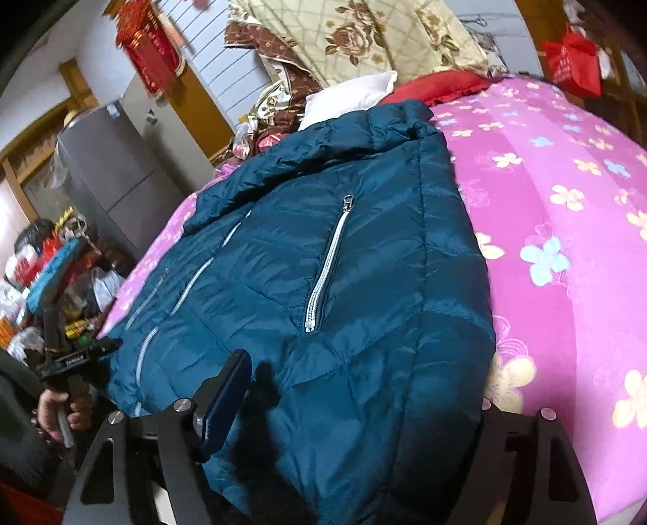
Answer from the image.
Query: What is the depth value of point (x=370, y=122)?
A. 34.4 centimeters
B. 19.4 centimeters
Result: A
Query: Point (x=443, y=85) to point (x=274, y=378), how far?
A. 82.5 centimeters
B. 151.8 centimeters
C. 514.0 centimeters
D. 279.3 centimeters
Result: A
Query: Which is farther out, point (x=171, y=336) or point (x=443, y=85)?
A. point (x=171, y=336)
B. point (x=443, y=85)
Result: B
Query: Checking: how far is point (x=410, y=193) from point (x=369, y=235)?
A. 3.0 centimeters
B. 5.6 centimeters
C. 1.6 centimeters
Result: B
